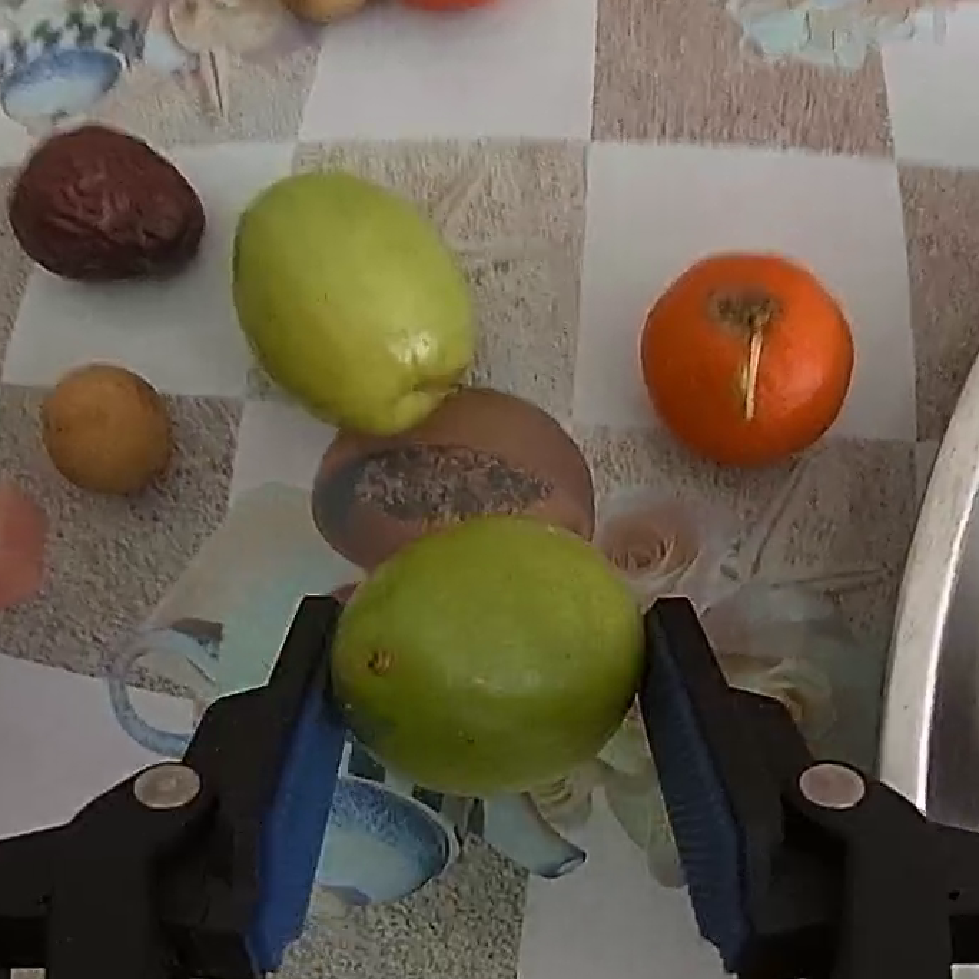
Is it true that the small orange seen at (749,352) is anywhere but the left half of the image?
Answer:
Yes
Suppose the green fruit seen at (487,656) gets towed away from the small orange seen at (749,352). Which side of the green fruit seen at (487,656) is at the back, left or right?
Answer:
Right
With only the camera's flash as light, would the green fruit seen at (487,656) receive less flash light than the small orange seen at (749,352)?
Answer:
No
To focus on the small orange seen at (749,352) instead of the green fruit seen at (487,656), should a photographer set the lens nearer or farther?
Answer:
Farther
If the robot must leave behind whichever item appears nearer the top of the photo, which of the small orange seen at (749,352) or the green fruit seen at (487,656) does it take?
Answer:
The green fruit
